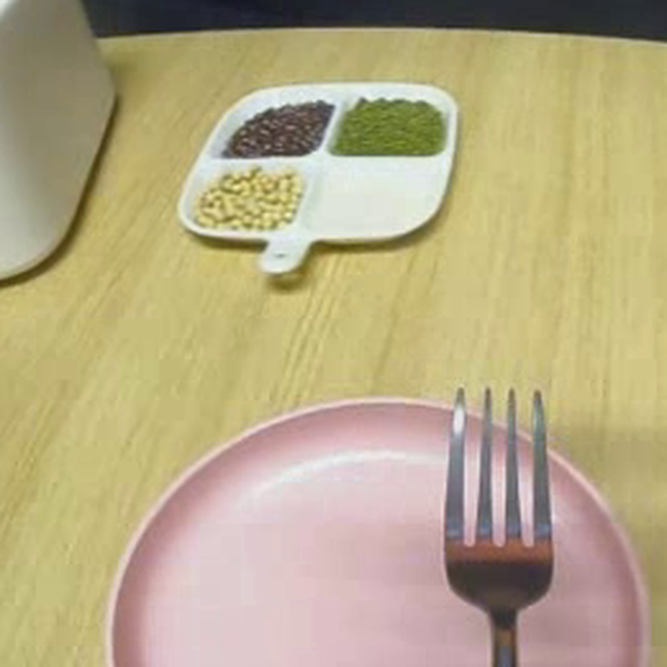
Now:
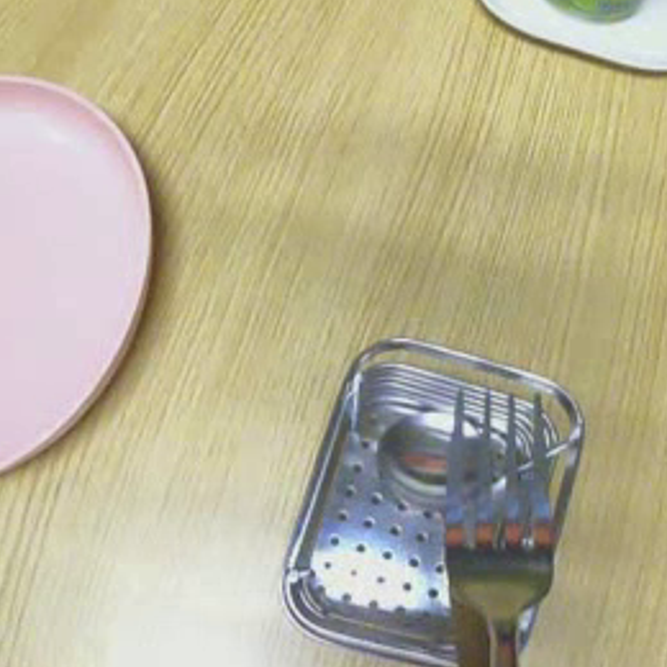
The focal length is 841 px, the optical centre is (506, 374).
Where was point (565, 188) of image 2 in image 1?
out of view
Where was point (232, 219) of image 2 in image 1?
out of view
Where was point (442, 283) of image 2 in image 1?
out of view
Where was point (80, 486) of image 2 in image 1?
out of view
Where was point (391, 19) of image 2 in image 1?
out of view
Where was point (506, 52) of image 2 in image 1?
out of view
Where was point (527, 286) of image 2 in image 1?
out of view
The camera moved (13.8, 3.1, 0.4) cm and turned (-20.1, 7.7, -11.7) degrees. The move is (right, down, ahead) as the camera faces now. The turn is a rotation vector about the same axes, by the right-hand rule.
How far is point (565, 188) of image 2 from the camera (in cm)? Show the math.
In image 1: out of view, so can't triangulate
Depth ≈ 37.3 cm
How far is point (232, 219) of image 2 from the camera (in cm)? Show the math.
In image 1: out of view, so can't triangulate
Depth ≈ 34.3 cm
